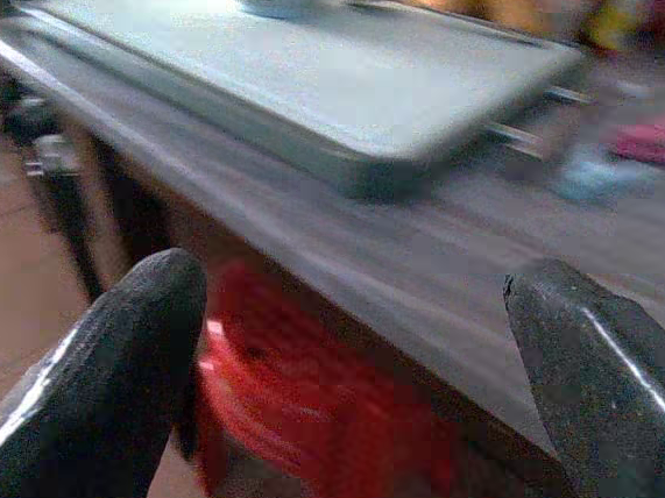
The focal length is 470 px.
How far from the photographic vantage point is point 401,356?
0.17 m

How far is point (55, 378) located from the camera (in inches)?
2.34

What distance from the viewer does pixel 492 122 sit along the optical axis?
0.27 meters

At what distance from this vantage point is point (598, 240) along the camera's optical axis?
210mm

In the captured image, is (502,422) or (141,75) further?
(141,75)

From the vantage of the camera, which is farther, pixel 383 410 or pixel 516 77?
pixel 383 410

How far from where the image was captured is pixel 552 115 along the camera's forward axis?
0.31 metres

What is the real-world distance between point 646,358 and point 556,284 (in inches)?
0.94

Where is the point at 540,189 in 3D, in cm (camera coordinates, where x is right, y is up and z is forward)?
(10.4, 3.0, 23.7)

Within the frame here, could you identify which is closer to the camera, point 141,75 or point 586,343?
point 586,343

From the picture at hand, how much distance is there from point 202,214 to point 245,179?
1.09 inches

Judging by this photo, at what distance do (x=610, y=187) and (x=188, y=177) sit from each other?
0.702ft

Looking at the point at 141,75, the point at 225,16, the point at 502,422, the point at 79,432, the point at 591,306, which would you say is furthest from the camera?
the point at 225,16

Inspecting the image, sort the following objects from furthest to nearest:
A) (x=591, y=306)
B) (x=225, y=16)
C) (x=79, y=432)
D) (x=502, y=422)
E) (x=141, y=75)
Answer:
1. (x=225, y=16)
2. (x=141, y=75)
3. (x=502, y=422)
4. (x=591, y=306)
5. (x=79, y=432)

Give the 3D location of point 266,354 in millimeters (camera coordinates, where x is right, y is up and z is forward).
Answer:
(-65, -103, 459)

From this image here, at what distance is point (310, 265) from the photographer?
18.3cm

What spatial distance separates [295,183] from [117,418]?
169 mm

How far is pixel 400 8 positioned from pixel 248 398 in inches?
15.61

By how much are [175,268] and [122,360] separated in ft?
0.09

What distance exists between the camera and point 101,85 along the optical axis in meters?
0.32

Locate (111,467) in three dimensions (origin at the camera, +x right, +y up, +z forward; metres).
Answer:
(-0.030, -0.029, 0.062)

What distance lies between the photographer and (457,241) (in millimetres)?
199

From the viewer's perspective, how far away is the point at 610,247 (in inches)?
8.10
